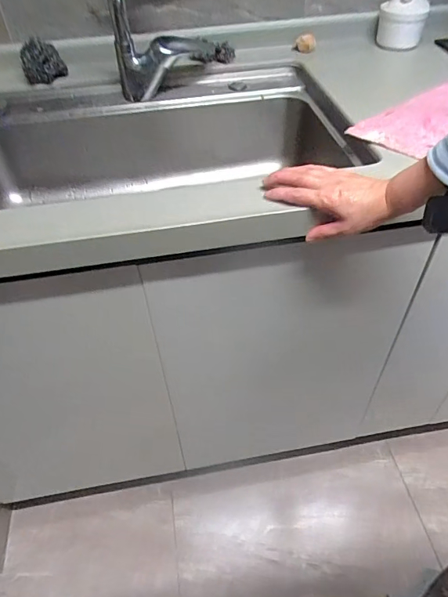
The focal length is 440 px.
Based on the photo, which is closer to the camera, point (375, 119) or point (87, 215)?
point (87, 215)

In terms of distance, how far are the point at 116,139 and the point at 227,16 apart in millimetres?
343

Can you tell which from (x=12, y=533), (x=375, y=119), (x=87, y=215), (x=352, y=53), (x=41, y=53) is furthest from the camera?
(x=12, y=533)

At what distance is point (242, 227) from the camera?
53.0 cm

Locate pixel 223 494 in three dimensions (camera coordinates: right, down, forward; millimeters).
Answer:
(-1, 494, 1096)

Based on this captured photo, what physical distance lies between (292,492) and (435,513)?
1.116 feet

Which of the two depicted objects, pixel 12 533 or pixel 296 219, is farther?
pixel 12 533

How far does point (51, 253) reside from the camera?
50.8 cm

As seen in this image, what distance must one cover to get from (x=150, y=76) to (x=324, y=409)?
30.19 inches

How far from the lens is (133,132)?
856 millimetres

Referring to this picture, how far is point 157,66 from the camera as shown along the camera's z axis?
2.565 ft

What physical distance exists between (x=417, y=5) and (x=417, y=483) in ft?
3.542

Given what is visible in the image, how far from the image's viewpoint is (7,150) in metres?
0.814

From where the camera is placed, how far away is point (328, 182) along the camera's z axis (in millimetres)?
523

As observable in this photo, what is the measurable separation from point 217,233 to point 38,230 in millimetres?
211

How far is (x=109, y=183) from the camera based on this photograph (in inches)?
35.38

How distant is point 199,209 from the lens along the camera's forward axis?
1.713ft

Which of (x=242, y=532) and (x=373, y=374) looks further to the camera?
(x=242, y=532)

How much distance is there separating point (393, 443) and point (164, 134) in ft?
3.148

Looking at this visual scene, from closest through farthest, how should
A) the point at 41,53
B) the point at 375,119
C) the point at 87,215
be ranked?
the point at 87,215
the point at 375,119
the point at 41,53

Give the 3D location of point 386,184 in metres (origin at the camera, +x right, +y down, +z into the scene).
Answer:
(0.191, -0.134, 0.511)

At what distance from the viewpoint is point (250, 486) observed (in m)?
1.102

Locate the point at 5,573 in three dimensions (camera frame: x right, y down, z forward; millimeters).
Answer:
(-490, 614, 974)
